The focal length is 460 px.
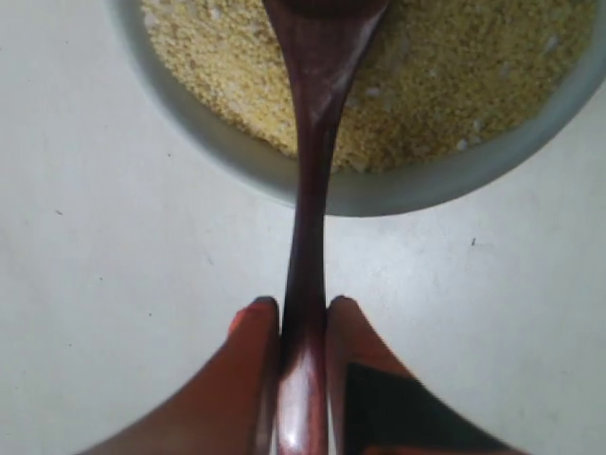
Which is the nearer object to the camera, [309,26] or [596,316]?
[309,26]

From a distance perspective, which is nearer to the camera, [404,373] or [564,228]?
[404,373]

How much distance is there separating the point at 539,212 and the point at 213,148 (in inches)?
4.51

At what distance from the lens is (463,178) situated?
11.4 cm

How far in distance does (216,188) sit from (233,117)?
0.246 ft

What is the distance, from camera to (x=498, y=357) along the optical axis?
0.645 feet

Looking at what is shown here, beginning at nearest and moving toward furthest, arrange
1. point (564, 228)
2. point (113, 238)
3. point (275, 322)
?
point (275, 322), point (564, 228), point (113, 238)

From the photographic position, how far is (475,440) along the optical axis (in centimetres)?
6.3

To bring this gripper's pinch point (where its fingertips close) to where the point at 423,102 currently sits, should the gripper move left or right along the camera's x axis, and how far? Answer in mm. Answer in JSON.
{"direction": "right", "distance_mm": 29}

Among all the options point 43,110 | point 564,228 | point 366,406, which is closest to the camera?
point 366,406

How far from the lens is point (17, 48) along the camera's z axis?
207mm

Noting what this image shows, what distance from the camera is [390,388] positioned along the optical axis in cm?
7.7

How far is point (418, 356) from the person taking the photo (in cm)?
21.0

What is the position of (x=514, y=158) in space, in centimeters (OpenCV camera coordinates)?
(4.9, -1.1, 10.8)

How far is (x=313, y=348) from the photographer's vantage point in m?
0.107

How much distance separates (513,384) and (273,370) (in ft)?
0.479

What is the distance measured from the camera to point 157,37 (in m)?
0.128

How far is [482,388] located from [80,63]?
22.3cm

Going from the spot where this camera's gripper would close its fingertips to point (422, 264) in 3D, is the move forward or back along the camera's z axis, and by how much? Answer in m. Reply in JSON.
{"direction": "forward", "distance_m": 0.070}

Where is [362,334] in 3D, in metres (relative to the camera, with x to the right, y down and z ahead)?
(0.012, 0.026, 0.096)

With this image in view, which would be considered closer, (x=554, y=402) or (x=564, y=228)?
(x=564, y=228)

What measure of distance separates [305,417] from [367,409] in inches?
1.49

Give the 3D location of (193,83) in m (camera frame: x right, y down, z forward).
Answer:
(-0.031, -0.035, 0.132)

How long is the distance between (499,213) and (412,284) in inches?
1.84

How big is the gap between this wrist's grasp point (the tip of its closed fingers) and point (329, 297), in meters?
0.093

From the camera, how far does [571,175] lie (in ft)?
0.513

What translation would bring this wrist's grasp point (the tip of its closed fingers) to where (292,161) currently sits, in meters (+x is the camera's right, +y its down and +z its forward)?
(-0.004, -0.045, 0.016)
